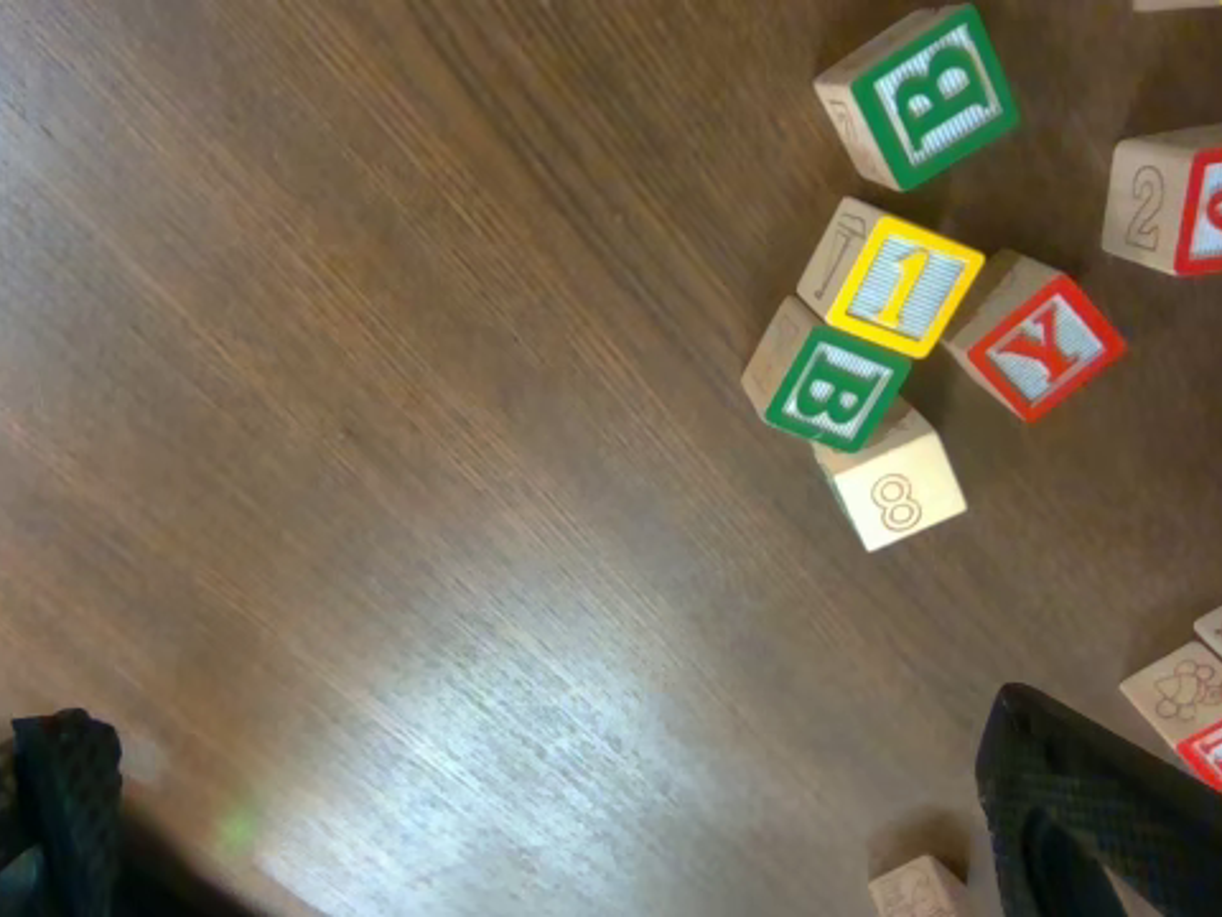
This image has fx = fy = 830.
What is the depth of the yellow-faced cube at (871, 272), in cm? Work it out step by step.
Real size ≈ 3.8 cm
Edge pixels: (818, 245), (952, 313)
Size in pixels = √((952 − 818)² + (313 − 245)²) = 150 px
Depth = focal length × real size ÷ size in pixels = 830 × 3.8 ÷ 150 = 21.0 cm
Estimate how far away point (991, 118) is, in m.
0.19
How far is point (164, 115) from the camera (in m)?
0.23
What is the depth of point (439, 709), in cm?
31.8
